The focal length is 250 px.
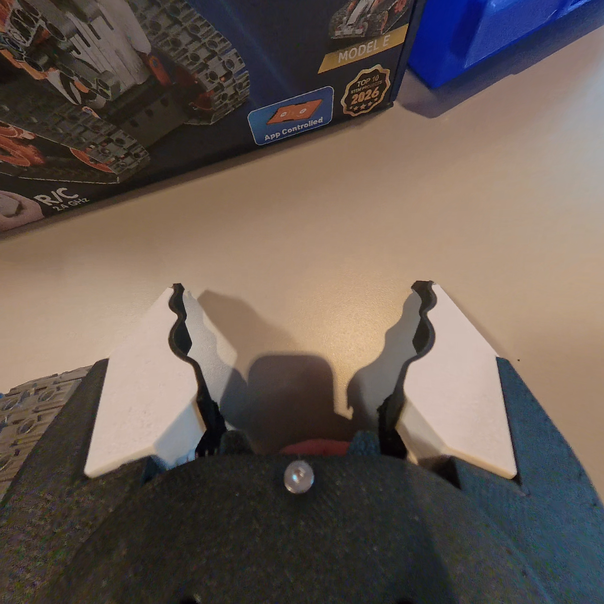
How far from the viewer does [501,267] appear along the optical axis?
142 mm

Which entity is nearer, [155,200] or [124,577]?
[124,577]

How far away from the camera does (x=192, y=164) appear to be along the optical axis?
16.9 cm

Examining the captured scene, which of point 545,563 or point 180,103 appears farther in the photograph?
point 180,103

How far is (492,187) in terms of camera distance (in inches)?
6.04

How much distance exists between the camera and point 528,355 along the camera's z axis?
0.429 feet

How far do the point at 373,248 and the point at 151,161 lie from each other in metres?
0.148

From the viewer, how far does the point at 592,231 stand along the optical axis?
142 millimetres

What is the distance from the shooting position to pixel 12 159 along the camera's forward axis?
0.133 meters

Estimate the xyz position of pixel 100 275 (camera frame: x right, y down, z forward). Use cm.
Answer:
(-13.1, -1.7, 16.4)

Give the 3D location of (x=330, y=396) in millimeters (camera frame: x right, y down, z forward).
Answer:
(15, 51, 135)

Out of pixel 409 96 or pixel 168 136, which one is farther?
pixel 409 96

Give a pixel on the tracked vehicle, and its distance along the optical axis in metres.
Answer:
[29,421], 0.097 metres

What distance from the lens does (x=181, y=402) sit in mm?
67

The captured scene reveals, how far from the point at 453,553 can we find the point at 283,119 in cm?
19.4

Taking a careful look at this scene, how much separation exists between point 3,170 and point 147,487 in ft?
0.626

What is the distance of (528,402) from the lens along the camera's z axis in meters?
0.068

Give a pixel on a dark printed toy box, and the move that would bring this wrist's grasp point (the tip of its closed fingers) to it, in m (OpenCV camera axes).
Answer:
(196, 91), offset (-0.053, -0.090, -0.026)

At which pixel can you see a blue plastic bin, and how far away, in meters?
(510, 42), 0.144 meters

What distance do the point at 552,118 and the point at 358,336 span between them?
0.610ft
